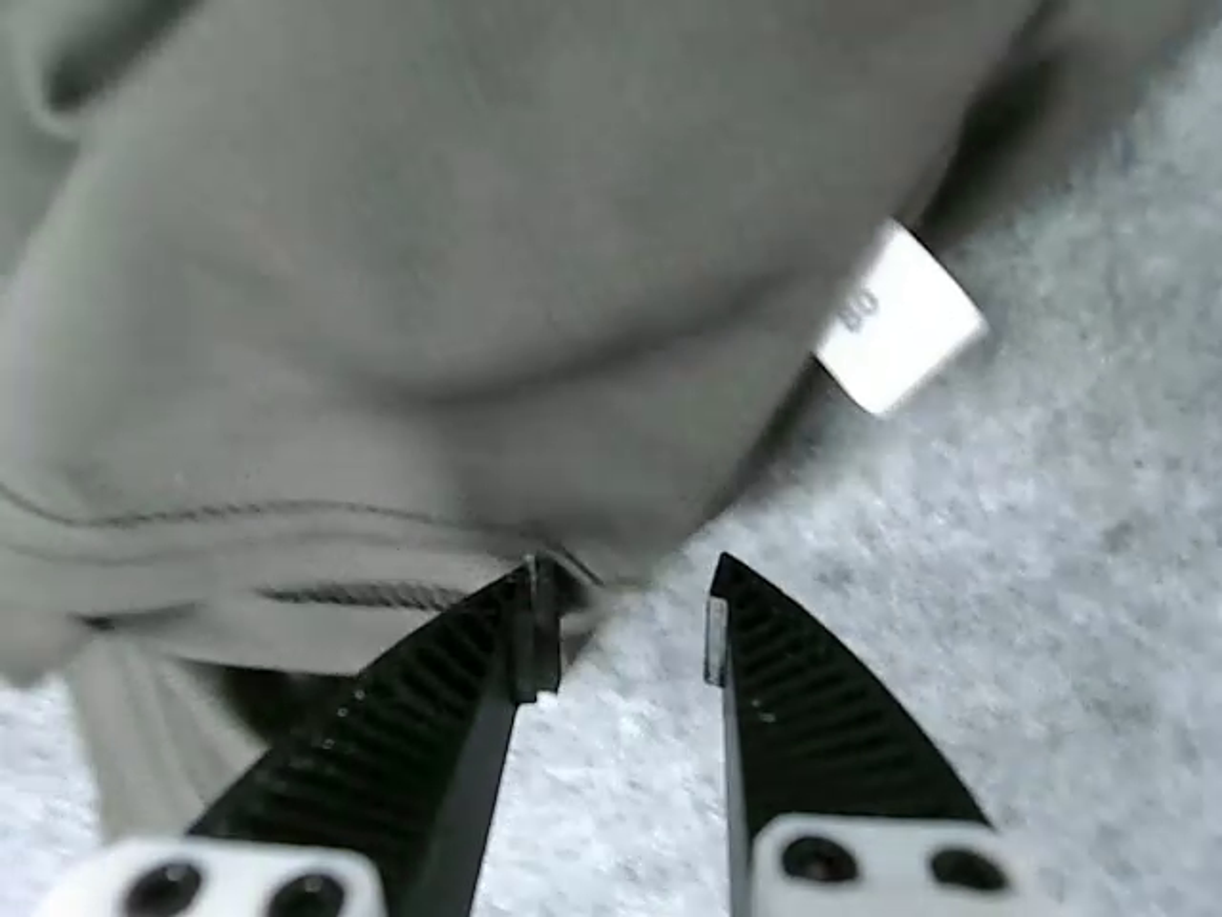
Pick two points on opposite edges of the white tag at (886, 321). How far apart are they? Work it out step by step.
Actual size ≈ 1.6 cm
Opposite edges: (856, 288), (933, 373)
Size in the image = √((933 - 856)² + (373 - 288)²) = 115 px
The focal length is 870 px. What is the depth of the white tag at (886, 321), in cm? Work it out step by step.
Depth = focal length · actual size / size in the image = 870 · 1.6 / 115 = 12.1 cm
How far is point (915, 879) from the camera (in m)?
0.072
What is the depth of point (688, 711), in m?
0.151
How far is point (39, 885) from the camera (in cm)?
17.7
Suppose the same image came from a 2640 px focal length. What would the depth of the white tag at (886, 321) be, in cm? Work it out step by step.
Depth = focal length · actual size / size in the image = 2640 · 1.6 / 115 = 36.7 cm
